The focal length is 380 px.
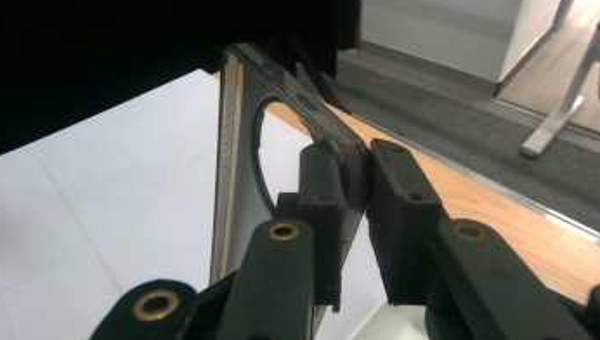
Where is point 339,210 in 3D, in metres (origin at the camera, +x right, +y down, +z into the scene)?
(0.008, 0.008, 0.077)

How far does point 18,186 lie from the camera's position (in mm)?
517

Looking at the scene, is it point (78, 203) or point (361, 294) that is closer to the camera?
point (361, 294)

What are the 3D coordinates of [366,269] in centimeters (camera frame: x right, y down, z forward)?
(7.0, 10.3, 39.2)

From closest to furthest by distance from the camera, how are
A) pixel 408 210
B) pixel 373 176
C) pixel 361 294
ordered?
pixel 408 210
pixel 373 176
pixel 361 294

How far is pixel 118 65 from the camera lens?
107.3 centimetres

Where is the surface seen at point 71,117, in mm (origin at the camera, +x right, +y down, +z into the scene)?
(-617, -144, 1040)

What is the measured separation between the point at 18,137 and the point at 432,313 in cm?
115.2

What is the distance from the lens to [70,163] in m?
0.543

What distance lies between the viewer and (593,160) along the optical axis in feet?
4.463

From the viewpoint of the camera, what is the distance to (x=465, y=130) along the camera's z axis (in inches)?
60.04

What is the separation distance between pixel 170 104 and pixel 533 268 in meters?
0.565

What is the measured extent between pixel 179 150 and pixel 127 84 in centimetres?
69.8

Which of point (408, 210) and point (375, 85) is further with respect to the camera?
point (375, 85)

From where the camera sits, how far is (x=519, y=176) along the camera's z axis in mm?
1333

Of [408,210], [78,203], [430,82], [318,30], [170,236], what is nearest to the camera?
[408,210]

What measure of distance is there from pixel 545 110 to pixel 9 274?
185.4cm

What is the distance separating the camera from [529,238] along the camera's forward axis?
0.421 m

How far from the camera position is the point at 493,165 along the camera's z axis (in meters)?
1.378

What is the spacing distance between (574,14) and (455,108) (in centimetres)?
143.9

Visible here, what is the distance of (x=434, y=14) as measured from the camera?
1.645 meters

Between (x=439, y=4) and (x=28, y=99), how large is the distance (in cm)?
154.2

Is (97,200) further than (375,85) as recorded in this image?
No
